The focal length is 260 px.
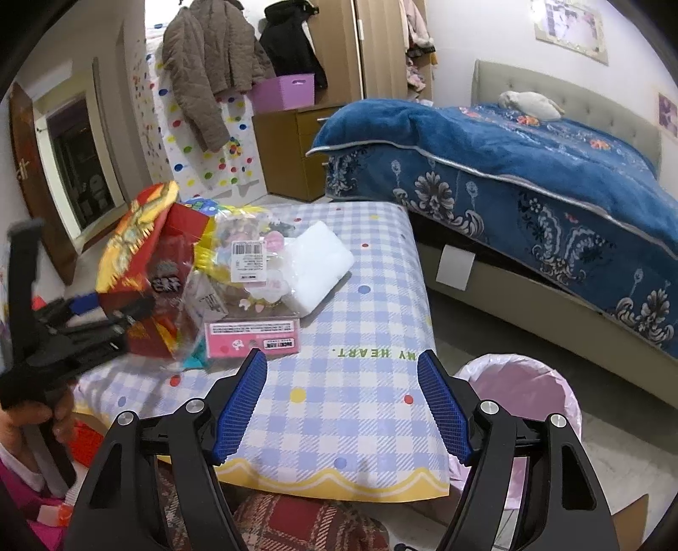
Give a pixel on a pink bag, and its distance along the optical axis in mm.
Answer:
(521, 390), 381 mm

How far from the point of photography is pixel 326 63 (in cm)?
120.0

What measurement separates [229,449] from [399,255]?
34.1cm

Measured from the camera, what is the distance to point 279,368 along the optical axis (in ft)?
0.78

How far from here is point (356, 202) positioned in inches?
19.81

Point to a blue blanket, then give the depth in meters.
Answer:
(530, 170), 0.346 meters

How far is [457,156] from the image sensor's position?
0.42m

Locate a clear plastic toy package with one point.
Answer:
(250,271)

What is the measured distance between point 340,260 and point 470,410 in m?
0.25

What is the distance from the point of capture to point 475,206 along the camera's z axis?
465 mm

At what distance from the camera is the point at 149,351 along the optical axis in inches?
8.32

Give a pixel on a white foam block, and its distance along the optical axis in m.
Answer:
[316,271], 0.281 m

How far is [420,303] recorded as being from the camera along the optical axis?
0.32 metres

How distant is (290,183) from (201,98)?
80.1 centimetres

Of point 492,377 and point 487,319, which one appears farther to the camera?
point 487,319

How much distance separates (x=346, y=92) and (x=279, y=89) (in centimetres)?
41.9

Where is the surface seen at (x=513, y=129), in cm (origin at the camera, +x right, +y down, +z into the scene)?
(47.0, -43.7, 50.5)

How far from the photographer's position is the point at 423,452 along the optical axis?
175 millimetres

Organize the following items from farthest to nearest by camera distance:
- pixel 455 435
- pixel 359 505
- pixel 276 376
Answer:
pixel 276 376
pixel 359 505
pixel 455 435

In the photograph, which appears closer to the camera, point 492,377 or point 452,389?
point 452,389

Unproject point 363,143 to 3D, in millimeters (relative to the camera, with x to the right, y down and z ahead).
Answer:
(47, -329, 530)
